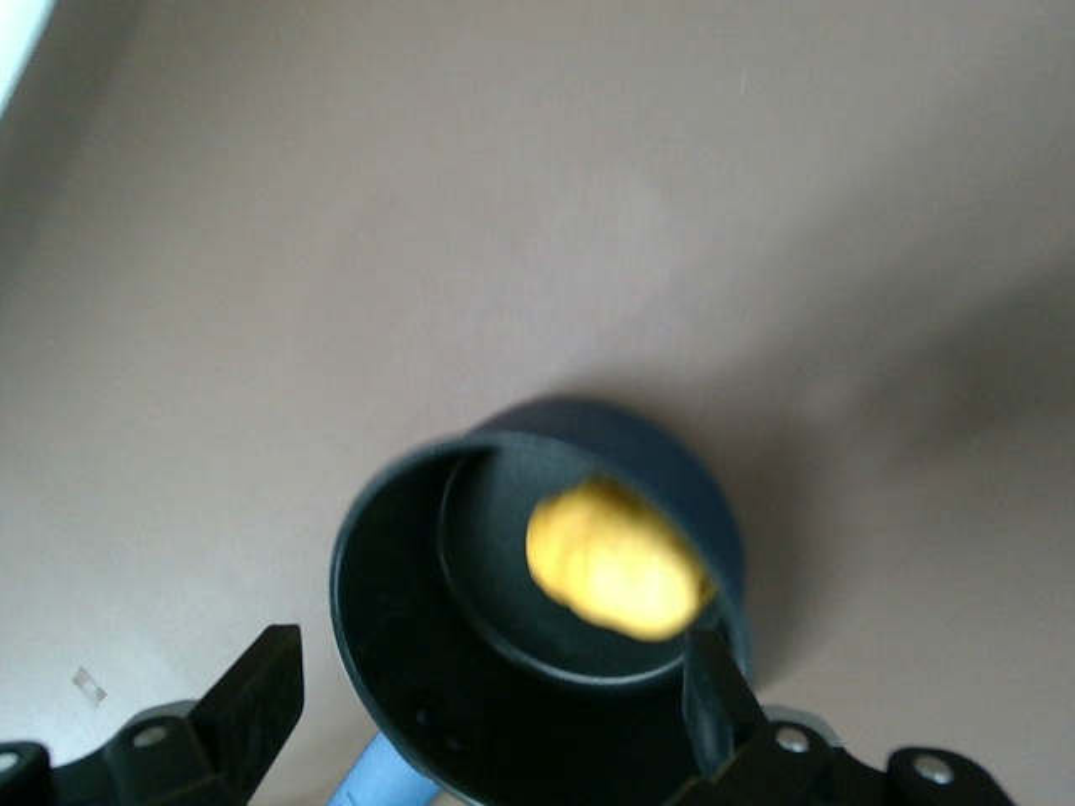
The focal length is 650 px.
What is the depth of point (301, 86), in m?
0.31
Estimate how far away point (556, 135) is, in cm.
27.5
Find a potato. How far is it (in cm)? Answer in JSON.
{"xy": [607, 554], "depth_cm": 25.7}
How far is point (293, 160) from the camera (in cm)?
32.5
